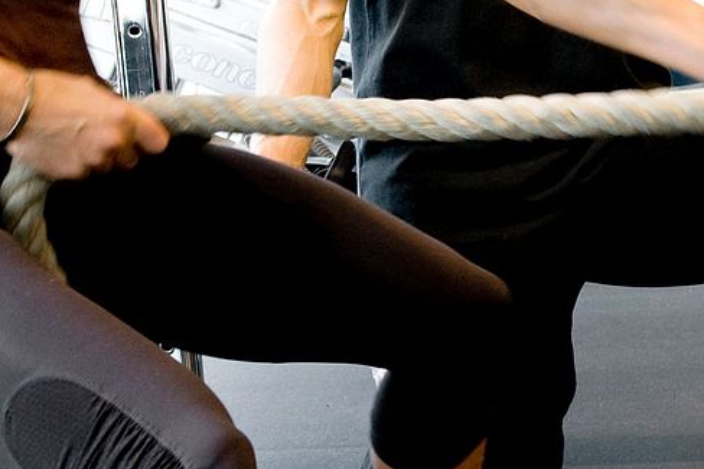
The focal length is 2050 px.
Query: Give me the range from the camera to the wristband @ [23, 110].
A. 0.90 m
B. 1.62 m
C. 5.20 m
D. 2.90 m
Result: B
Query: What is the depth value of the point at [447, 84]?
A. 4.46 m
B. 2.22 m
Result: B
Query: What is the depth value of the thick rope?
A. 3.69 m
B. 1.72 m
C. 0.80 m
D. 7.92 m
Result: B
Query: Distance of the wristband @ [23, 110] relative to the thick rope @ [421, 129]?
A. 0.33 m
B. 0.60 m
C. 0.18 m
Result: A
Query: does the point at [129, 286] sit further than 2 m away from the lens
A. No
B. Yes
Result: A
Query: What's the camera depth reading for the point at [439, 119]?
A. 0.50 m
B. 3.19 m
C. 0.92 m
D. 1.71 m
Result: D
